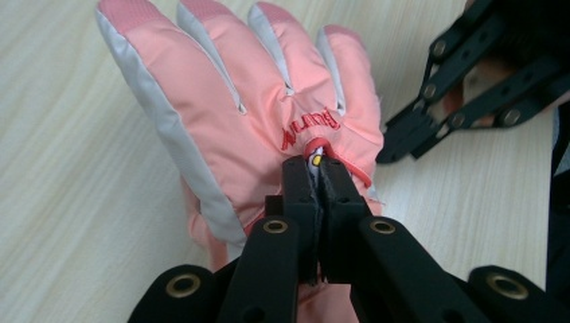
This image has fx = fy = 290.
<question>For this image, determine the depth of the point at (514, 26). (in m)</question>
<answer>0.141 metres</answer>
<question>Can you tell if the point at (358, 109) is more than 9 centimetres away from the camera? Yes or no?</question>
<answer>yes</answer>
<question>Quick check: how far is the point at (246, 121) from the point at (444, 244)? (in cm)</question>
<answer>17.1 centimetres</answer>
